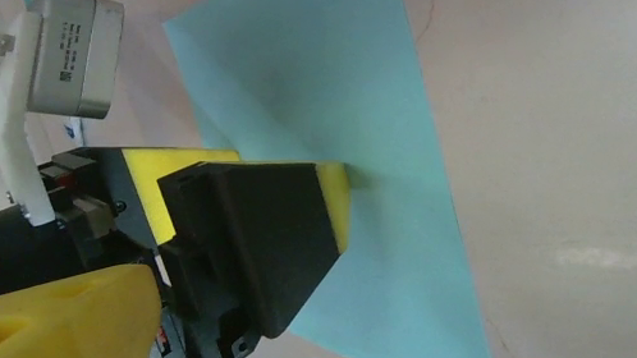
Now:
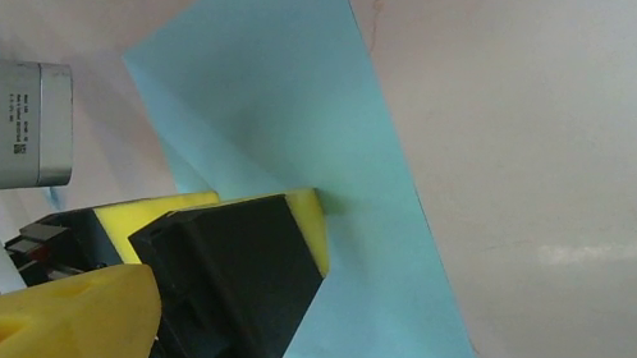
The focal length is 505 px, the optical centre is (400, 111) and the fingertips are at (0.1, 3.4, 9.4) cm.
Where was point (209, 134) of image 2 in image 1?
[242, 100]
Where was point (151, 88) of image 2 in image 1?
[189, 54]
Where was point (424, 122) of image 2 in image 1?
[470, 107]
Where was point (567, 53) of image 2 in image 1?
out of view
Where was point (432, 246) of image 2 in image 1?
[462, 234]
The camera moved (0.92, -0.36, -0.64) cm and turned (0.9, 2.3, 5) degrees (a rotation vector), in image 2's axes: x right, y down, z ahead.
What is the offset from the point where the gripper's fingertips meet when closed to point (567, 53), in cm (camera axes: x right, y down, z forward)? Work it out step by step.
Same point in image 1: out of view, so can't triangulate
Estimated depth ≈ 12.8 cm
Right of the camera = (x − centre x) × depth / focal length = (567 − 400) × 12.8 / 505 = 4.2 cm
Down from the camera = (y − centre y) × depth / focal length = (53 − 111) × 12.8 / 505 = -1.5 cm
From the fingertips = (right, down, depth) − fingertips = (4.2, -1.5, 12.8) − (0.1, 3.4, 9.4) = (4.1, -4.9, 3.4) cm
Between the fingers? no
